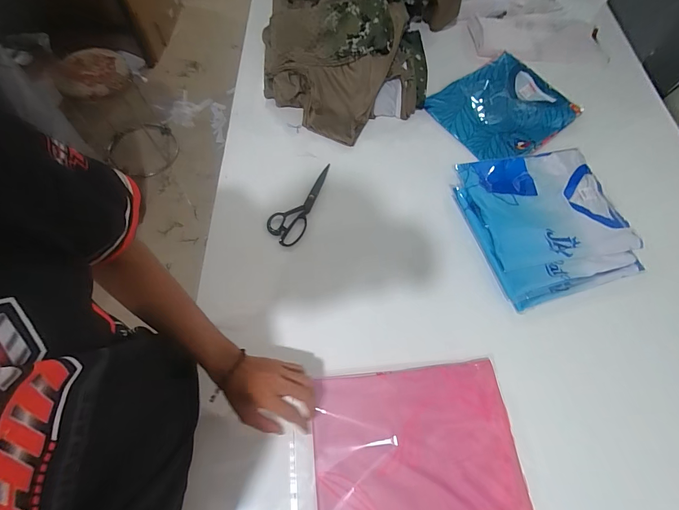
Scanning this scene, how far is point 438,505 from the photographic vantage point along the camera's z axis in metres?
0.482

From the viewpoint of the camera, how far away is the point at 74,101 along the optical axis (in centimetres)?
134.2

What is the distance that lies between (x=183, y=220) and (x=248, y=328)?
1166mm

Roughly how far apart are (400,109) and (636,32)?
0.775 metres

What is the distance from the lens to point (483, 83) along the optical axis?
84.5cm

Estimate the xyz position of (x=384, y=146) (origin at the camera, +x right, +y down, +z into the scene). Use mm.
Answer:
(108, -258, 769)

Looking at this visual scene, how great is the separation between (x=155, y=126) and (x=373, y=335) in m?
1.772

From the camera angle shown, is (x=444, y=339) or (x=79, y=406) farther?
(x=444, y=339)

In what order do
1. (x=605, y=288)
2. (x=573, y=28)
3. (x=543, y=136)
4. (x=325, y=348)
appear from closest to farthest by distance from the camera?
(x=325, y=348)
(x=605, y=288)
(x=543, y=136)
(x=573, y=28)

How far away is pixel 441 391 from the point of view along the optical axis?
1.777ft

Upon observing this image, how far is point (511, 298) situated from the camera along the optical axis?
622 millimetres

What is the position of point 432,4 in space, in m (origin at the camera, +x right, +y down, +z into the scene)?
(0.261, -0.702, 0.902)

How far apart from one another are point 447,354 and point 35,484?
1.822 feet

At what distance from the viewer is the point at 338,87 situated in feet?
2.467

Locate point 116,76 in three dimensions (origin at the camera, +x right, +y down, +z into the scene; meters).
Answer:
(-0.926, -0.741, 1.337)

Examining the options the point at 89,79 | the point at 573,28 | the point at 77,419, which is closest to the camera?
the point at 77,419

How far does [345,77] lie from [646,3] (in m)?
0.904

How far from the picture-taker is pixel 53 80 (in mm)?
1289

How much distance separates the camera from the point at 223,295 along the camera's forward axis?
60.7 centimetres

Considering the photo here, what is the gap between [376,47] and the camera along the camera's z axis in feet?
2.363

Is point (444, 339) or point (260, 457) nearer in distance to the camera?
point (260, 457)

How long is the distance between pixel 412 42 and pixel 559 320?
2.358 ft

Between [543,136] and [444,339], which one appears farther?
[543,136]
